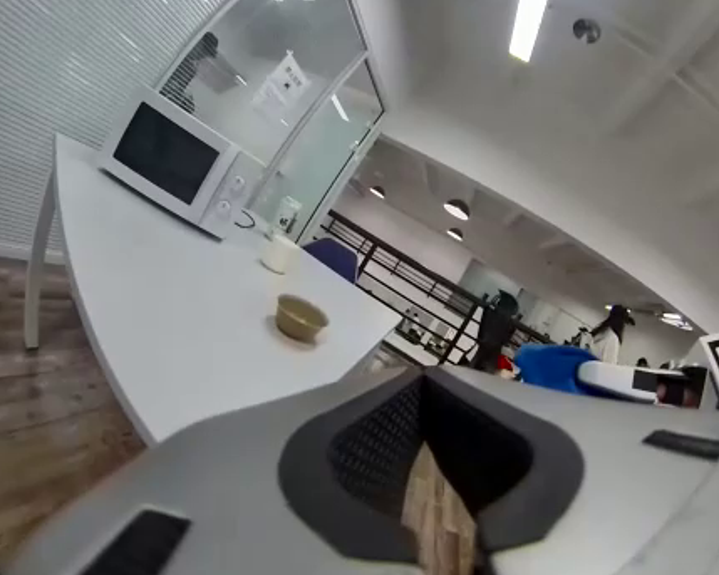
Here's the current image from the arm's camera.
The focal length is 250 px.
[request] whats closer to the camera point (x=409, y=165) or point (x=213, y=322)
[reply] point (x=213, y=322)
[request] What depth would a depth sensor at the camera report for point (x=646, y=262)?
[reply] 1.91 m
[request] Looking at this photo, what's the depth of point (x=309, y=235)?
[reply] 3.22 m
[request] i need the depth for point (x=456, y=103)
[reply] 2.60 m
[request] how far away is point (x=486, y=24) from the camera in this shot
[reply] 1.46 m
[request] I'd like the distance from the camera to point (x=396, y=86).
[reply] 2.40 m
